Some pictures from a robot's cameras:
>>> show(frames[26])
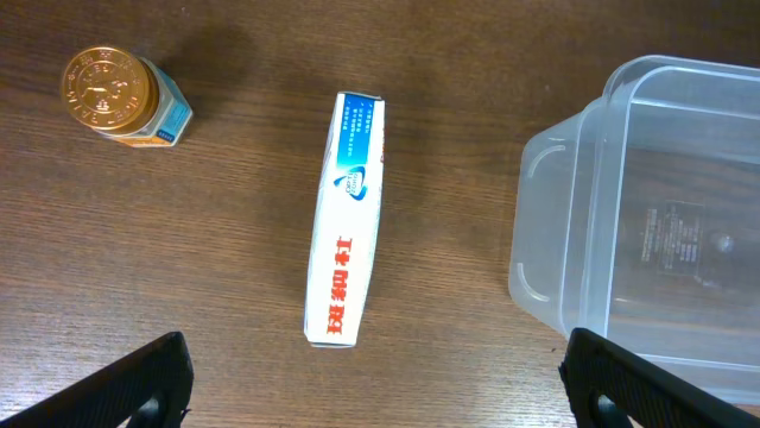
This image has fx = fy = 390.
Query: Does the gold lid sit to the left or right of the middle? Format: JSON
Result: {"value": "left"}
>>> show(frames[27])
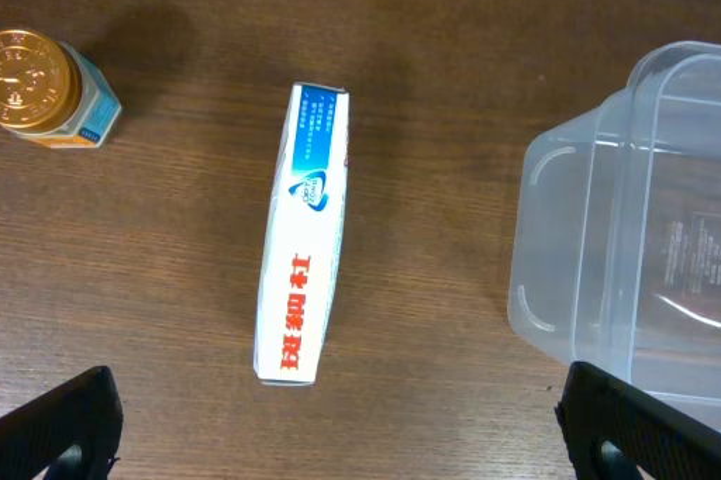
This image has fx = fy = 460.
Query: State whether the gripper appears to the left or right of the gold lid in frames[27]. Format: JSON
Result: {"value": "right"}
